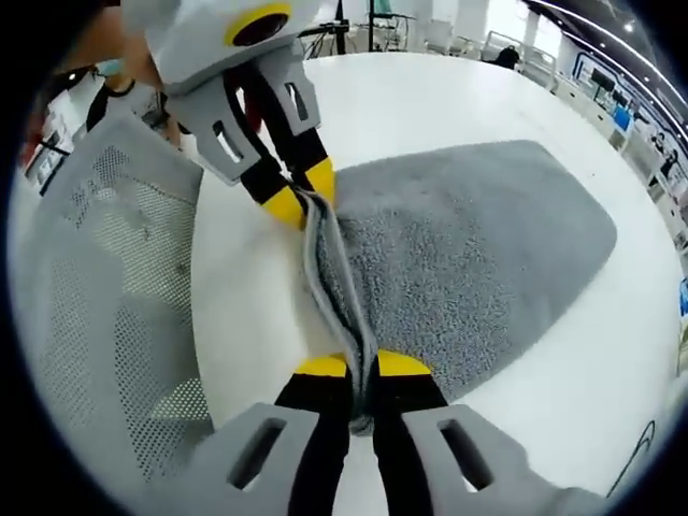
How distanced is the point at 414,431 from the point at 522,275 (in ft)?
0.48

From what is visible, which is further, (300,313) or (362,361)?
(300,313)

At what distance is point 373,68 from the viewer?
0.41 metres

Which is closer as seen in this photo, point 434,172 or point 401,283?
point 401,283

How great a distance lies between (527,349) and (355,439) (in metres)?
0.13

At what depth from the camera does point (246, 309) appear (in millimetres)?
143

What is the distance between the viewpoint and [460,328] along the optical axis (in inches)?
4.88

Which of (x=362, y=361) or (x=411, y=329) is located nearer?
(x=362, y=361)

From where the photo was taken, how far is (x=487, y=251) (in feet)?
0.49

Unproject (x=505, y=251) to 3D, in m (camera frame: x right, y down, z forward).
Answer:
(0.116, 0.000, 0.149)

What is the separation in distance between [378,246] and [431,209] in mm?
53

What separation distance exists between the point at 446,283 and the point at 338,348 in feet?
0.26

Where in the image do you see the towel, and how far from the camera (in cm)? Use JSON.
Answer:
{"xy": [462, 247], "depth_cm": 15.0}

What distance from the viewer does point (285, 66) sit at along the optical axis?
0.10m

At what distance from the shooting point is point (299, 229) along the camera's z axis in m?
0.16

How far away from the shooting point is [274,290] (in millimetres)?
150

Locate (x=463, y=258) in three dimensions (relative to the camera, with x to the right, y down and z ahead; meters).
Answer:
(0.075, 0.005, 0.146)

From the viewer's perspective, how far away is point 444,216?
163 millimetres

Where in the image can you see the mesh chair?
(96,300)
